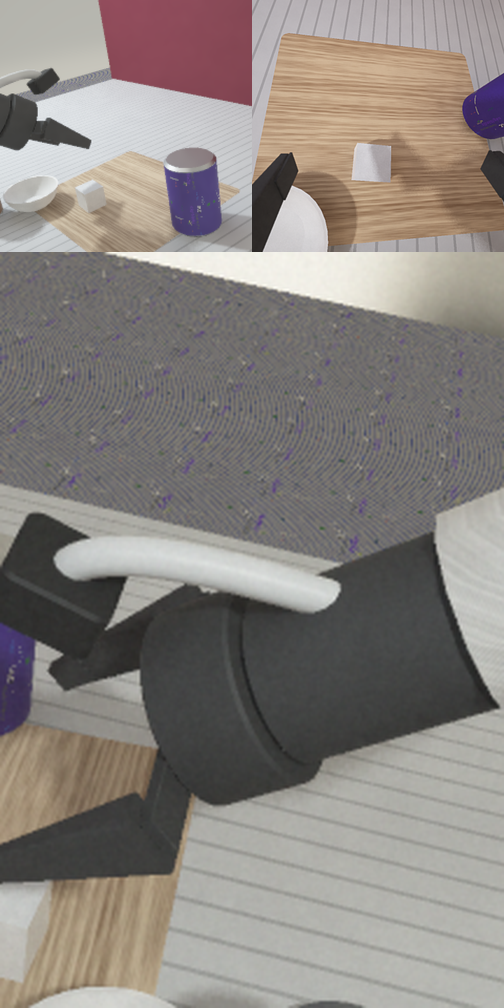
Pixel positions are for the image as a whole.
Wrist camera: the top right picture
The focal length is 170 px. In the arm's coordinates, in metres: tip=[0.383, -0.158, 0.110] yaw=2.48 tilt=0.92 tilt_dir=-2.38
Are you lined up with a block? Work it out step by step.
Block: pixel (372, 163)
Where the gripper would land if lowered straight down: (366, 168)
Error right in the image ≈ 0.006 m
Error up in the image ≈ 0.006 m
Image right, in the arm's axes = (cos(yaw), sin(yaw)) = (cos(2.48), sin(2.48)) = (-0.789, 0.614)
Image up, in the arm's axes = (-sin(yaw), cos(yaw)) = (-0.614, -0.789)
Move = error right · image right + error up · image up = 0.006 · (-0.789, 0.614) + 0.006 · (-0.614, -0.789) = (-0.008, -0.001) m
New position = tip + move = (0.383, -0.158) + (-0.008, -0.001) = (0.375, -0.159) m
Length of the move = √((-0.008)² + (-0.001)²) = 0.008 m
Lined up (within 0.02 m)? 0.008 < 0.02, so yes
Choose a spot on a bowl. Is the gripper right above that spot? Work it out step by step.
Bowl: pixel (289, 225)
Where the gripper would land if lowered straight down: (366, 168)
Error right in the image ≈ -0.072 m
Error up in the image ≈ -0.051 m
Image right, in the arm's axes = (cos(yaw), sin(yaw)) = (cos(2.48), sin(2.48)) = (-0.789, 0.614)
Image up, in the arm's axes = (-sin(yaw), cos(yaw)) = (-0.614, -0.789)
Move = error right · image right + error up · image up = -0.072 · (-0.789, 0.614) + (-0.051) · (-0.614, -0.789) = (0.088, -0.004) m
New position = tip + move = (0.383, -0.158) + (0.088, -0.004) = (0.471, -0.162) m
Length of the move = √(0.088² + (-0.004)²) = 0.088 m
Lined up (within 0.02 m)? 0.088 ≥ 0.02, so no
